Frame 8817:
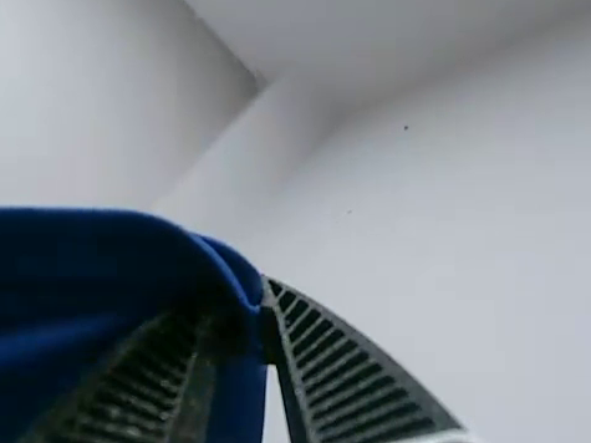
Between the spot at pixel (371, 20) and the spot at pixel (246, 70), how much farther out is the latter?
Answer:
442 mm behind.
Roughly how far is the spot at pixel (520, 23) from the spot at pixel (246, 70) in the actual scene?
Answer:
I get 802 mm.
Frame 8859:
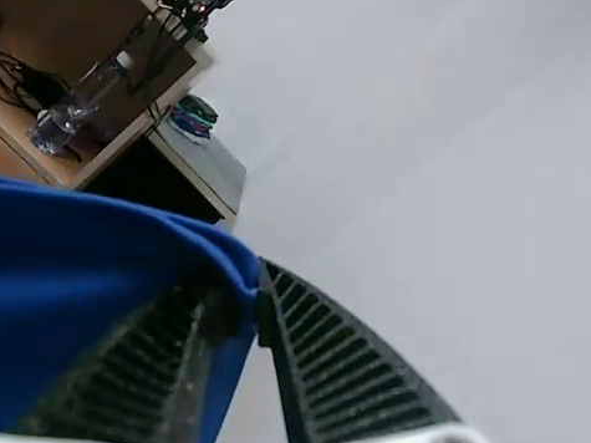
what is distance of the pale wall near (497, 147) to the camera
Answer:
It's about 998 mm away.
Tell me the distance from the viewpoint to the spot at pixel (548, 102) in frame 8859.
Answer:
Roughly 998 mm.
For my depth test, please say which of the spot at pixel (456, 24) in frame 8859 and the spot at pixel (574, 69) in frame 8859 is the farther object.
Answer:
The more distant is the spot at pixel (456, 24) in frame 8859.
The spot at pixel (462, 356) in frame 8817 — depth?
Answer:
506 mm, roughly.
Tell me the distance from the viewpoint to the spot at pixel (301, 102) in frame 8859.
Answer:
It's about 1460 mm away.
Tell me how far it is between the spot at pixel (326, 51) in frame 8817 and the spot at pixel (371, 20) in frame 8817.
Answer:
Straight line: 171 mm.
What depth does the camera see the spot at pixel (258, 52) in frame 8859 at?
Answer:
Around 1434 mm.
